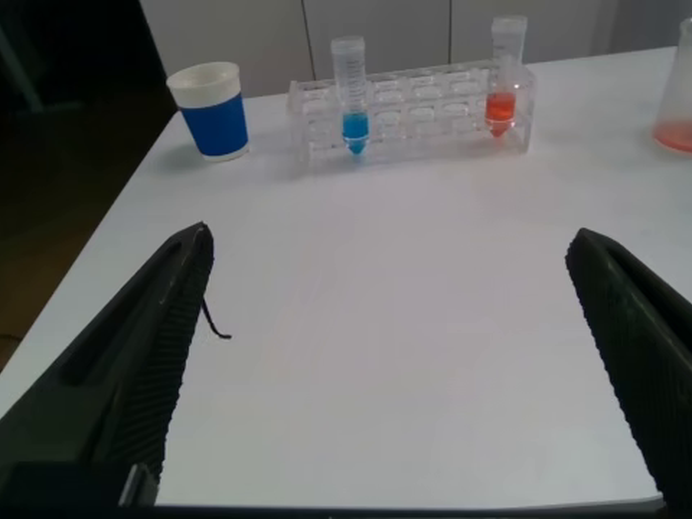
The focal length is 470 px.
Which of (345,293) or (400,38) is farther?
(400,38)

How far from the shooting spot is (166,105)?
9.301ft

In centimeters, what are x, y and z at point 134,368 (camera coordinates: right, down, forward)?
(-3.5, 1.8, 7.7)

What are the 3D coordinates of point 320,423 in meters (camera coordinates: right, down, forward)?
(-0.015, 0.096, 0.273)

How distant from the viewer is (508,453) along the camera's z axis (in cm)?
24.7

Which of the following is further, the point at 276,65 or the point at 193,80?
the point at 276,65

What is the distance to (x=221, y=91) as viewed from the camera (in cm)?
48.1

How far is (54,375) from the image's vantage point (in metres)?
0.07

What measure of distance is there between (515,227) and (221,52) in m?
1.12

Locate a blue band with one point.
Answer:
(214, 113)

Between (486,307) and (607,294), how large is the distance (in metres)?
0.23

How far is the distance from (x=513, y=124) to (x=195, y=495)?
424mm

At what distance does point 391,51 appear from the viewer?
1332 millimetres

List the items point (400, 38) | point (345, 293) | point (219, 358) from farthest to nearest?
point (400, 38), point (345, 293), point (219, 358)

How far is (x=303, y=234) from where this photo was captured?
409mm

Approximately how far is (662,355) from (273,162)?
47.1cm

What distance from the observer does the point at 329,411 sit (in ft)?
0.91

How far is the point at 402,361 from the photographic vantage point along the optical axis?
29.9 centimetres
